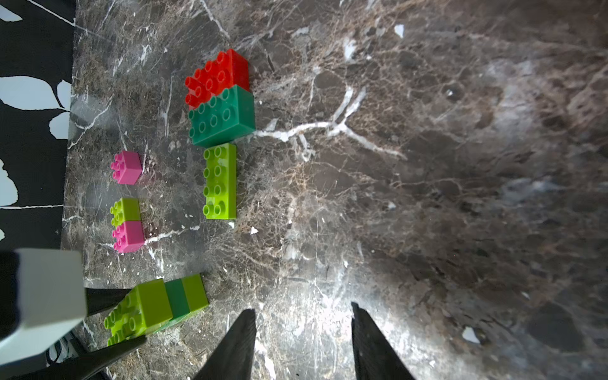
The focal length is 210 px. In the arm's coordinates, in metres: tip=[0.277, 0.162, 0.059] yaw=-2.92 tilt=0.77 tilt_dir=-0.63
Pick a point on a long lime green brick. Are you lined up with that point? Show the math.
Long lime green brick: pixel (142, 313)
Going straight down, the gripper lands at: (344, 285)
Offset right in the picture ~ -0.134 m
Offset up in the picture ~ -0.025 m
Picture right, in the arm's axes = (cos(yaw), sin(yaw)) = (cos(-2.92), sin(-2.92)) = (-0.976, -0.220)
Picture up, in the arm's axes = (-sin(yaw), cos(yaw)) = (0.220, -0.976)
Move = offset right * picture right + offset up * picture up = -0.134 * (-0.976, -0.220) + (-0.025) * (0.220, -0.976) = (0.125, 0.054) m
Goal = tip + move = (0.277, 0.162) + (0.125, 0.054) = (0.402, 0.216) m
Length of the move = sqrt(0.125**2 + 0.054**2) = 0.136 m
Lined up (within 0.02 m)? 0.136 >= 0.02, so no
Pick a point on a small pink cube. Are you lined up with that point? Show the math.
Small pink cube: pixel (125, 165)
Going straight down, the gripper lands at: (344, 285)
Offset right in the picture ~ -0.297 m
Offset up in the picture ~ 0.104 m
Picture right, in the arm's axes = (cos(yaw), sin(yaw)) = (cos(-2.92), sin(-2.92)) = (-0.976, -0.220)
Picture up, in the arm's axes = (-sin(yaw), cos(yaw)) = (0.220, -0.976)
Move = offset right * picture right + offset up * picture up = -0.297 * (-0.976, -0.220) + 0.104 * (0.220, -0.976) = (0.313, -0.036) m
Goal = tip + move = (0.277, 0.162) + (0.313, -0.036) = (0.590, 0.126) m
Length of the move = sqrt(0.313**2 + (-0.036)**2) = 0.315 m
Lined up (within 0.02 m)? 0.315 >= 0.02, so no
